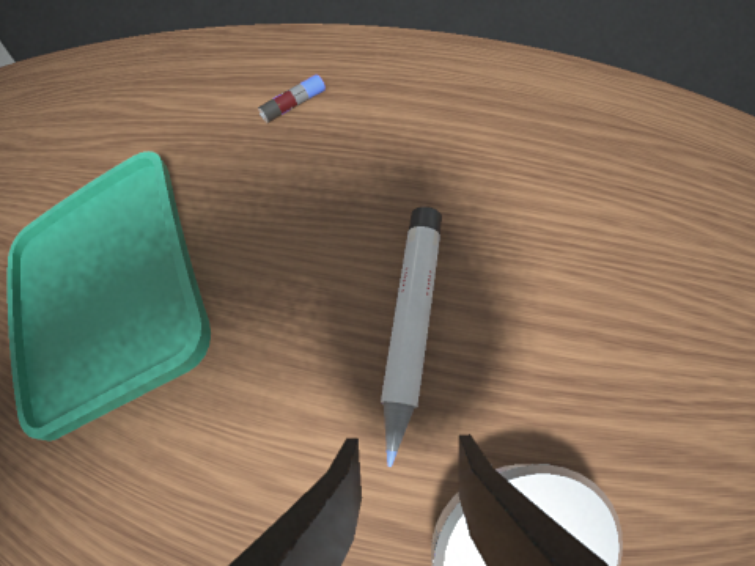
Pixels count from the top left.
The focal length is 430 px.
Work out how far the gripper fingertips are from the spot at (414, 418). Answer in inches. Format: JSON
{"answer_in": 2.9}

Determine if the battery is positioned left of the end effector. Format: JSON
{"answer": true}

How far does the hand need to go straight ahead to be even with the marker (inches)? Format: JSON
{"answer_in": 2.9}

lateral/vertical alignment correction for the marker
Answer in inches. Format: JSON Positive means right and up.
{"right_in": 0.1, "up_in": 1.6}

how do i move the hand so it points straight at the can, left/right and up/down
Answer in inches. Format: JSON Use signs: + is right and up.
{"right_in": 2.4, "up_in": -1.1}

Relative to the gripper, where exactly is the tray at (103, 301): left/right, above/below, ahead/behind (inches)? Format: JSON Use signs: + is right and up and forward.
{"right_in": -7.7, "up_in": 2.0, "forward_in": 3.8}

